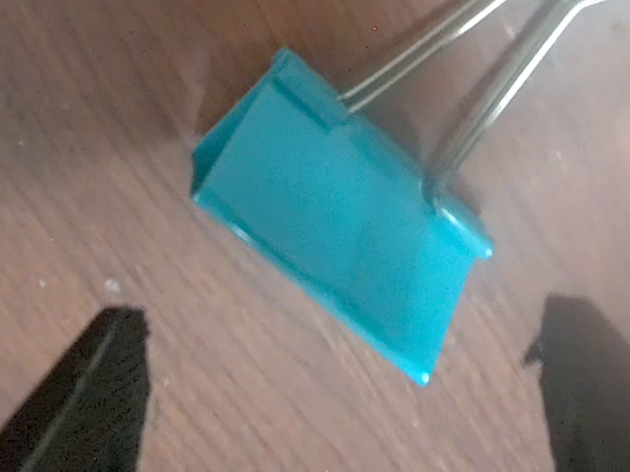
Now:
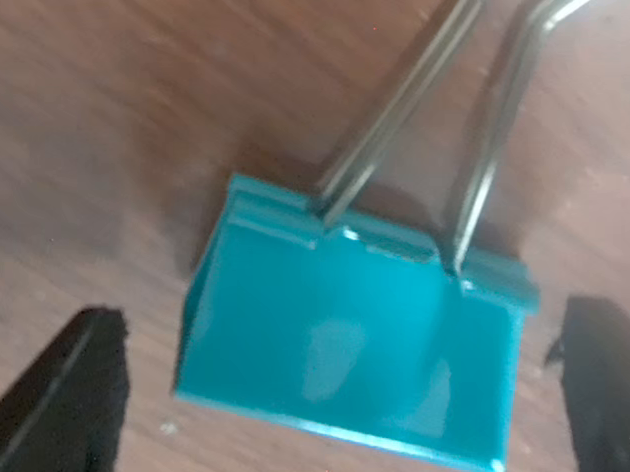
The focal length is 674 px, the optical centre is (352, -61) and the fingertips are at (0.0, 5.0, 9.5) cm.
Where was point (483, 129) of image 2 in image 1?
[493, 85]
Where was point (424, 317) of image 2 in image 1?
[397, 226]
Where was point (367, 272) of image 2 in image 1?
[364, 170]
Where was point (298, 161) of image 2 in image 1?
[336, 57]
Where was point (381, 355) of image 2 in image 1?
[356, 243]
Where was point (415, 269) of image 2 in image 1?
[401, 184]
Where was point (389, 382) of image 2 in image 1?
[357, 268]
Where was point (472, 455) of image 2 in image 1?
[406, 355]
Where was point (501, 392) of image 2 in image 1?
[442, 313]
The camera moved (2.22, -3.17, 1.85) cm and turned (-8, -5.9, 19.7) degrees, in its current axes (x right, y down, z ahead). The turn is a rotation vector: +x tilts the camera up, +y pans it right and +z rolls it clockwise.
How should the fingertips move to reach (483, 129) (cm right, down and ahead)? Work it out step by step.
Same point in image 1: (493, 85)
Lens distortion: small
With the camera's turn undone = (493, 85) rotated by (8, 5.9, -19.7) degrees = (589, -75)
Parallax in y = -75 − 129 = -204 px
Pixels from centre = -75 − (-61) = -14 px
Depth = (focal length × move down − pixels from centre × move ahead) / parallax = (674 × (-3.17) − (-14) × 1.85) / (-204) = (-2136.58 − (-25.9)) / (-204) = -2110.68 / (-204) = 10.3 cm
Right of the camera ≈ 2.0 cm
Down from the camera ≈ 2.7 cm
From the fingertips = (right, down, depth) − fingertips = (2.0, 2.7, 10.3) − (0.0, 5.0, 9.5) = (2.0, -2.3, 0.8) cm
Would closing now pinch that exact spot? no
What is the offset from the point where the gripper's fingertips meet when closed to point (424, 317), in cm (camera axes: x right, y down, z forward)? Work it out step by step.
Same point in image 1: (397, 226)
Lens distortion: small
With the camera's turn undone = (397, 226) rotated by (8, 5.9, -19.7) degrees = (539, 84)
Parallax in y = 84 − 317 = -233 px
Pixels from centre = 84 − (-61) = 145 px
Depth = (focal length × move down − pixels from centre × move ahead) / parallax = (674 × (-3.17) − 145 × 1.85) / (-233) = (-2136.58 − 268.25) / (-233) = -2404.83 / (-233) = 10.3 cm
Right of the camera ≈ 1.1 cm
Down from the camera ≈ 5.4 cm
From the fingertips = (right, down, depth) − fingertips = (1.1, 5.4, 10.3) − (0.0, 5.0, 9.5) = (1.1, 0.4, 0.8) cm
Would closing now pinch that exact spot? maybe
